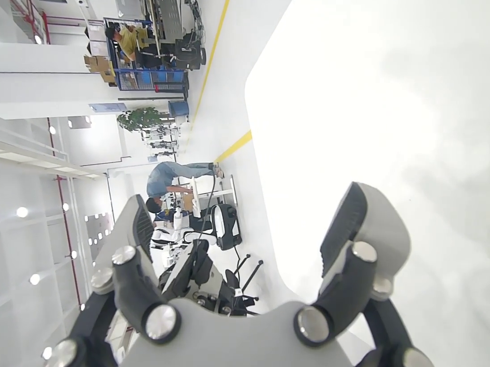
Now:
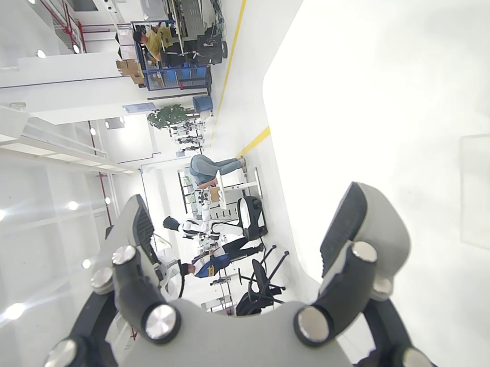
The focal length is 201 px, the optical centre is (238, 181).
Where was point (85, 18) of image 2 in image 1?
[51, 8]
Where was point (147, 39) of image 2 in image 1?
[121, 37]
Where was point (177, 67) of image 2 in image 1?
[152, 68]
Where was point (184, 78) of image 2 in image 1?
[160, 81]
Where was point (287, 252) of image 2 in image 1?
[261, 261]
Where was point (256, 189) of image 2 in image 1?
[231, 197]
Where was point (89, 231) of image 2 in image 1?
[40, 242]
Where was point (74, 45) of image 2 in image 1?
[36, 36]
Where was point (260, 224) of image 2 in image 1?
[234, 233]
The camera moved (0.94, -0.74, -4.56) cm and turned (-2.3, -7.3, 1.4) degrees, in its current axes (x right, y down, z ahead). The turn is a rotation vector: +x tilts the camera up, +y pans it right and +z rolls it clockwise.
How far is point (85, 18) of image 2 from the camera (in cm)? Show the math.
In image 1: (51, 8)
Lens distortion: small
With the camera's turn undone = (51, 8) rotated by (2.3, 7.3, -1.4) degrees = (85, 17)
Disparity in y = 17 − 18 = -1 px, too small to triangulate
Estimated depth ≈ 525.9 cm
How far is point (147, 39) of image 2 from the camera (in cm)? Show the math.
In image 1: (121, 37)
Lens distortion: small
With the camera's turn undone = (121, 37) rotated by (2.3, 7.3, -1.4) degrees = (147, 37)
Disparity in y = 37 − 39 = -2 px, too small to triangulate
Estimated depth ≈ 374.5 cm
